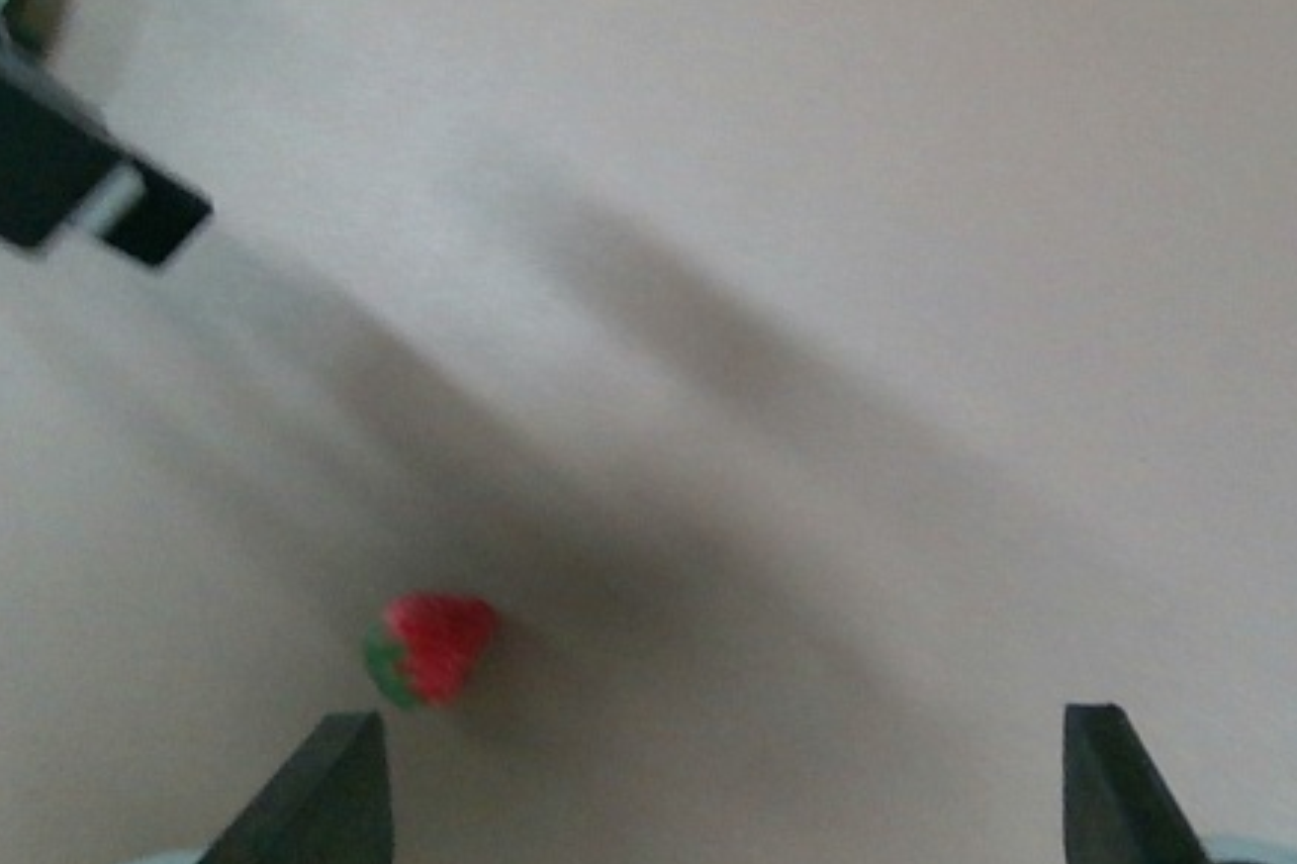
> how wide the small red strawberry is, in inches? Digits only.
1
